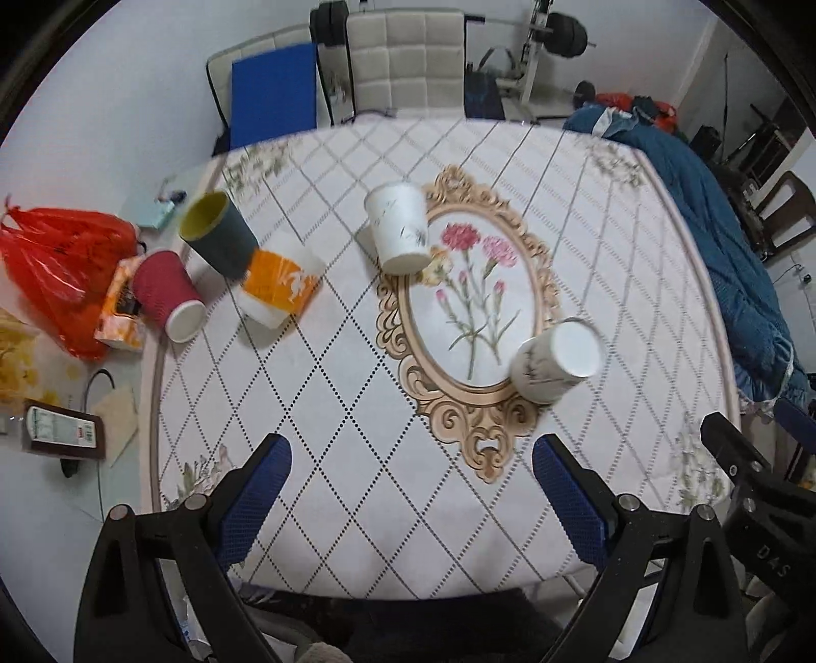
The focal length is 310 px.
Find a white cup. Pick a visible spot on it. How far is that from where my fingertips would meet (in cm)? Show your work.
Where the fingertips would meet: pixel (410, 425), depth ≈ 13.1 cm
White cup: pixel (395, 208), depth ≈ 29.9 cm
Forward = object depth - fingertip depth = 29.9 - 13.1 = 16.8 cm
Right of the fingertips ≈ -1.5 cm
Down from the fingertips ≈ -17.4 cm
Total distance = √(forward² + right² + down²) = √(16.8² + (-1.5)² + (-17.4)²) = 24.2 cm
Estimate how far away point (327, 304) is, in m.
0.335
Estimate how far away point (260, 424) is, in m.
0.297
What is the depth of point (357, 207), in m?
0.377
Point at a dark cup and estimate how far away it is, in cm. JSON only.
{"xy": [213, 226], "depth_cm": 25.6}
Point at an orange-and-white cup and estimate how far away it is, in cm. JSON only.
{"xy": [284, 272], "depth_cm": 27.7}
